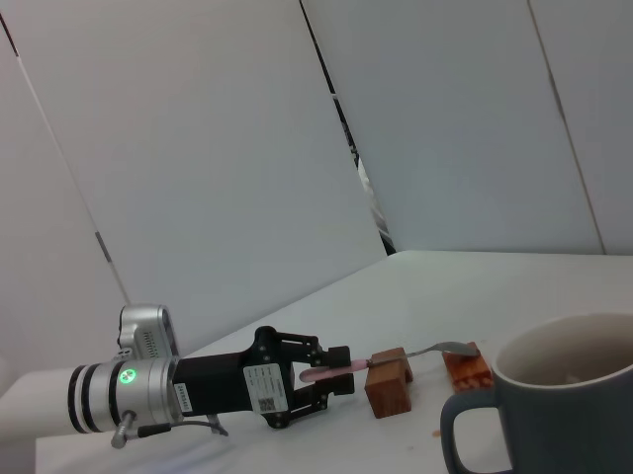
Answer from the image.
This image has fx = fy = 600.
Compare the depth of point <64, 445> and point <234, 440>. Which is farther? Point <64, 445>.
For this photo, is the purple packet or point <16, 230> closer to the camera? This image doesn't seem to have a purple packet in it.
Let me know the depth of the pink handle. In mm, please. 497 mm.
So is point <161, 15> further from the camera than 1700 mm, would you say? No.
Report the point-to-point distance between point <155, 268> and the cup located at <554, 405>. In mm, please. 694 mm.
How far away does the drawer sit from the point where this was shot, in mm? I don't see any drawer in this image.
